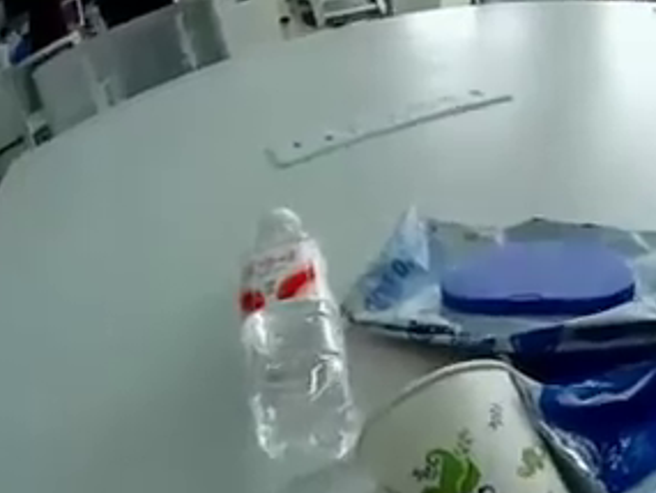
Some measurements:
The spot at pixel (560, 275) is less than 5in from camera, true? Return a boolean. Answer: false
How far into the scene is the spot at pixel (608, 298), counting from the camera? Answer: 8.5in
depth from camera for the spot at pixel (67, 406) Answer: 11.8in
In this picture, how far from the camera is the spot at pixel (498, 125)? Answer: 19.2in
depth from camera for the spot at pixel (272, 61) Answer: 34.6in
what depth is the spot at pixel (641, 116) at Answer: 19.0in
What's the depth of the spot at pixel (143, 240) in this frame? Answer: 17.4in
